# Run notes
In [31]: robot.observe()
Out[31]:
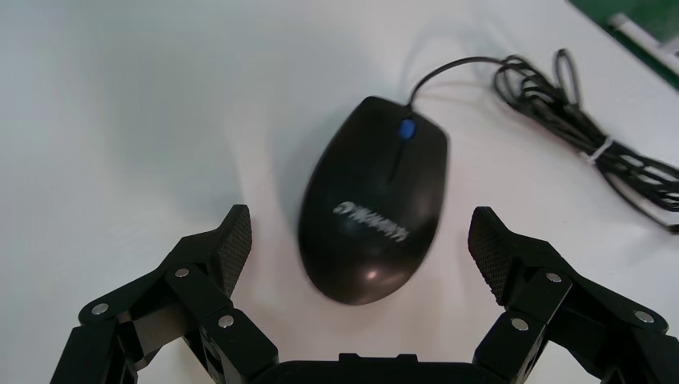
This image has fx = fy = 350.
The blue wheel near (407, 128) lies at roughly 0.158 m from the camera.
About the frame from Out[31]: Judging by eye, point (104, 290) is 0.132 m from the camera.
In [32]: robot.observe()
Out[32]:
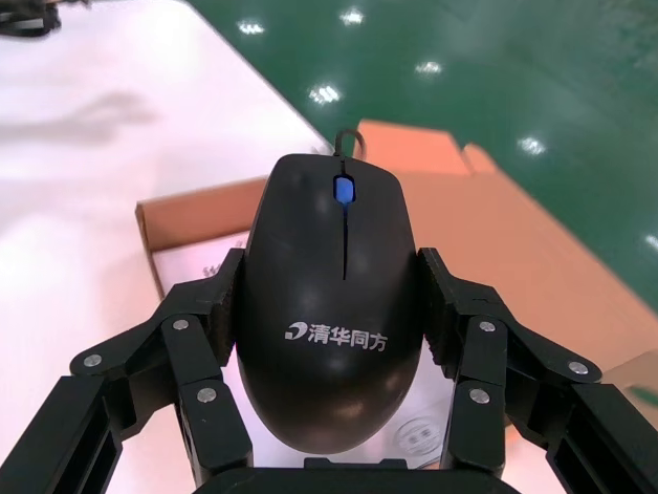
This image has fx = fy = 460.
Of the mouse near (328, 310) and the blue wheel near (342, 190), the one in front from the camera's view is the mouse.
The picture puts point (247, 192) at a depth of 0.352 m.
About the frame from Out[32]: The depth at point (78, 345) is 0.296 m.
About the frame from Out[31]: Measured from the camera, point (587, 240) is 0.197 m away.
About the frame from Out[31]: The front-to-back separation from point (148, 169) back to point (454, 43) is 0.079 m.
